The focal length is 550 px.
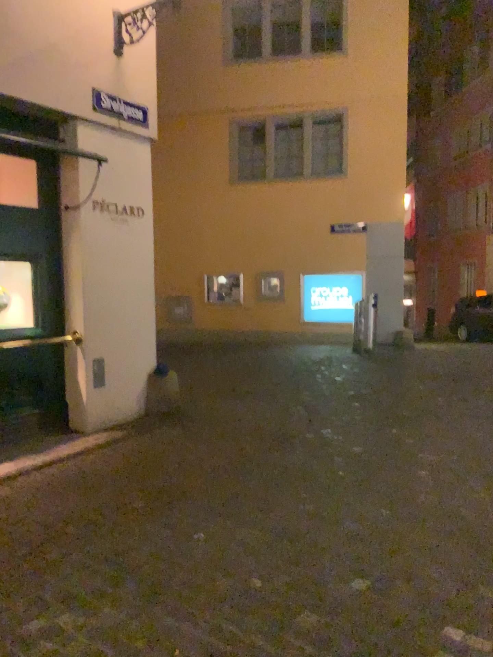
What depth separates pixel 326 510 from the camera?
11.4 feet

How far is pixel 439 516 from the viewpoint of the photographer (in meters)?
3.33

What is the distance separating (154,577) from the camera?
2.75m

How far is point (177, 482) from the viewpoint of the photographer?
4043 millimetres

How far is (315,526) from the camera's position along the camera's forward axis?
3.26 m

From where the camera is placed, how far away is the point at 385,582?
2631 mm

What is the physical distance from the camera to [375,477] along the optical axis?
4008mm

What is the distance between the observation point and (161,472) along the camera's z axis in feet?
14.0

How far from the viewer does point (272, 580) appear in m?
2.68

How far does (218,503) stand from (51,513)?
108 centimetres

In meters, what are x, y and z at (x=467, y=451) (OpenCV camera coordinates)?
(1.82, 1.07, 4.49)

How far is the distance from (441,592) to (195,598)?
3.75 feet

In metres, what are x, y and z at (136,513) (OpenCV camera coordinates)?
(-0.70, 1.23, 3.52)

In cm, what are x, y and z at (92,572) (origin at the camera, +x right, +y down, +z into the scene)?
(-79, 130, 283)
